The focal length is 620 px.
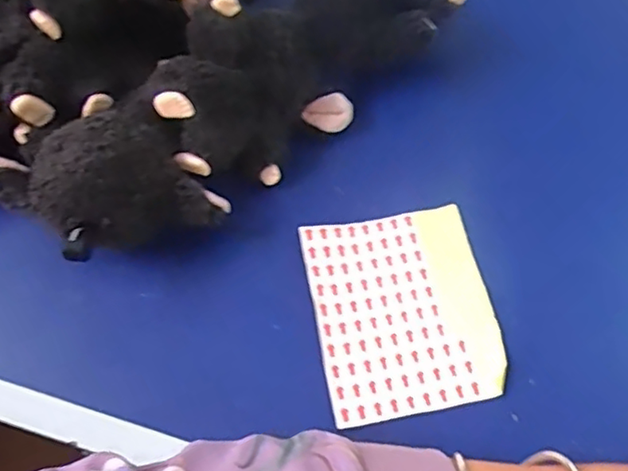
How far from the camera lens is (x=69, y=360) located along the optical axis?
0.38m

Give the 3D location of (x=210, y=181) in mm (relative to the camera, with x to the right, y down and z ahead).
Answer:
(-62, -33, 373)

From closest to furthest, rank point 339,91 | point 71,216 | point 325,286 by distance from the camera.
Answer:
point 71,216 < point 325,286 < point 339,91

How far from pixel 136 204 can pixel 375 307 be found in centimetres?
14.6

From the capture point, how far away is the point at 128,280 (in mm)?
365

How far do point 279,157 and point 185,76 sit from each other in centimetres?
7.9

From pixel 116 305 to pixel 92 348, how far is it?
0.03 m

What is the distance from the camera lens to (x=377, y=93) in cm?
41.6

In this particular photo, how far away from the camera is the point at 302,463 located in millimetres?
263

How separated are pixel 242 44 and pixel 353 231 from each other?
0.13 m

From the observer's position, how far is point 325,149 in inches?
16.32

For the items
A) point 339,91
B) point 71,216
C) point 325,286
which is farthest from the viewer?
point 339,91

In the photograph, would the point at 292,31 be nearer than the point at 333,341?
No

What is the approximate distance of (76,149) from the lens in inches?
13.24

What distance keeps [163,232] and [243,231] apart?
46 mm

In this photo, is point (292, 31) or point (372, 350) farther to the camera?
point (292, 31)

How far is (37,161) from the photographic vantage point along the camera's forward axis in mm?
351

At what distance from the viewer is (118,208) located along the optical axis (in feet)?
1.10

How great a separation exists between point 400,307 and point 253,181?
12.0 centimetres

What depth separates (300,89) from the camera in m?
0.40

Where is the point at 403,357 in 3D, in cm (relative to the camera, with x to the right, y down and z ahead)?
(5.1, 6.9, 34.6)

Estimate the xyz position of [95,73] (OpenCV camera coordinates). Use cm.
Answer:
(-13.6, -10.1, 39.1)

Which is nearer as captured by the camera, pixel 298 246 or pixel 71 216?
pixel 71 216
